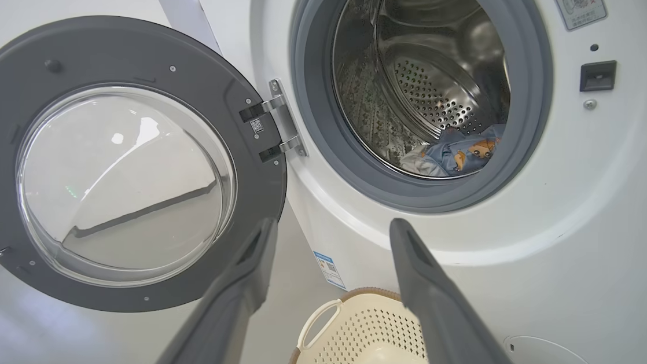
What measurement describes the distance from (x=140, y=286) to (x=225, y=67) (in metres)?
0.334

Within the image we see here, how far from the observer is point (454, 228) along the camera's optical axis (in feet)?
1.173

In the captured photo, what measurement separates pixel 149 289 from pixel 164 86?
11.38 inches

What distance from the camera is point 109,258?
37.2 centimetres

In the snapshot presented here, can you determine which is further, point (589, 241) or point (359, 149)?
point (359, 149)

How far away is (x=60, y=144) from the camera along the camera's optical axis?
1.050ft

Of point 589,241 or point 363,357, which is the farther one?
point 363,357

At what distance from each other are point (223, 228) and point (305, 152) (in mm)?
169

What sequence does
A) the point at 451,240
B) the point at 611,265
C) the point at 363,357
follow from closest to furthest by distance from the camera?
the point at 611,265
the point at 451,240
the point at 363,357

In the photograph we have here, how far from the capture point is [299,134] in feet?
1.429

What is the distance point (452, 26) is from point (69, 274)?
2.231 feet

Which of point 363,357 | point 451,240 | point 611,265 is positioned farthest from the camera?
point 363,357

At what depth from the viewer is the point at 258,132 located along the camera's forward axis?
0.412 meters

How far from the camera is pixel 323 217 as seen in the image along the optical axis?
0.515 m

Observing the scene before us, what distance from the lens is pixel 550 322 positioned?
319 millimetres

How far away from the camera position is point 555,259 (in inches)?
10.77

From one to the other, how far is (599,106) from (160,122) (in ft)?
1.427

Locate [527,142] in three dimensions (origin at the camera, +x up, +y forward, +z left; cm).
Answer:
(3.5, 24.5, -17.8)

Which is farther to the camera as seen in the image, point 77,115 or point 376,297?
point 376,297

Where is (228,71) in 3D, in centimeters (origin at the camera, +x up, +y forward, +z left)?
(14.7, 37.4, 12.5)

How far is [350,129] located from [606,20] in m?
0.320

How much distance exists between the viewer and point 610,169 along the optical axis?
8.29 inches

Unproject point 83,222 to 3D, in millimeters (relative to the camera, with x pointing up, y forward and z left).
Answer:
(-51, 347, 299)
